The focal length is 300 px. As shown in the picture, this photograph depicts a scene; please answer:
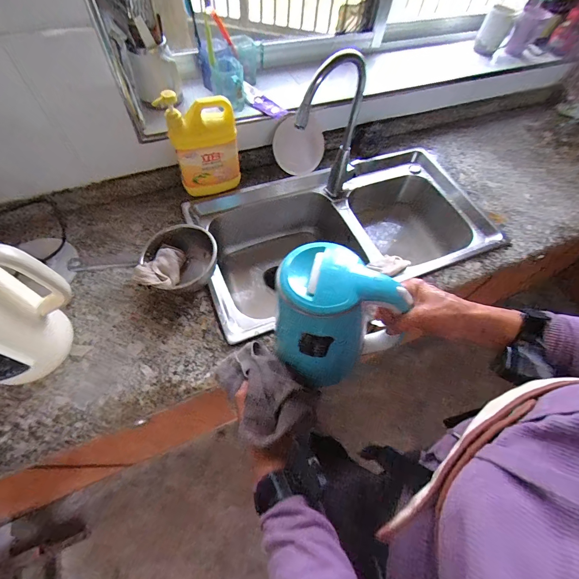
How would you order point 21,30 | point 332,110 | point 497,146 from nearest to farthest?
point 21,30
point 332,110
point 497,146

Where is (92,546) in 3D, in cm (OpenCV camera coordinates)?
(-66.8, 87.3, 102.7)

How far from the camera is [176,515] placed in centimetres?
109.7

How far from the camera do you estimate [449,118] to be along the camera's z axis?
1.05m

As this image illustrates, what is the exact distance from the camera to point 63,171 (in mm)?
721

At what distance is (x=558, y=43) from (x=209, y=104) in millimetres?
1484

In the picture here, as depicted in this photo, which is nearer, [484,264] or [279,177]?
[484,264]

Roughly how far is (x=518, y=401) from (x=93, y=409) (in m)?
0.63

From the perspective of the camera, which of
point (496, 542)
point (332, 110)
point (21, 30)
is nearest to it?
point (496, 542)

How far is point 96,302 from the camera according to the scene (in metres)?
0.64

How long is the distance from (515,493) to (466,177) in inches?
38.46

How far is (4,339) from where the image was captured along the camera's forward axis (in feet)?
1.40

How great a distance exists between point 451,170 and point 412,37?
501 mm

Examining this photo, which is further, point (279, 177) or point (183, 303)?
point (279, 177)

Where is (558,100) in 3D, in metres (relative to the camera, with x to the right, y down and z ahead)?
(1.097, -0.772, 1.234)

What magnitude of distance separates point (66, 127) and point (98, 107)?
8.9 cm

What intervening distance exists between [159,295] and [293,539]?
504 millimetres

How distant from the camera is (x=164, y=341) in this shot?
0.60 metres

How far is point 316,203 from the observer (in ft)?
2.95

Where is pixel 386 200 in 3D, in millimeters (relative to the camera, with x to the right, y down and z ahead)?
(302, -278, 946)

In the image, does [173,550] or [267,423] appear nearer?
[267,423]

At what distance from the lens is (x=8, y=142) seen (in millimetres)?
652

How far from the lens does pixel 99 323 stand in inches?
24.31
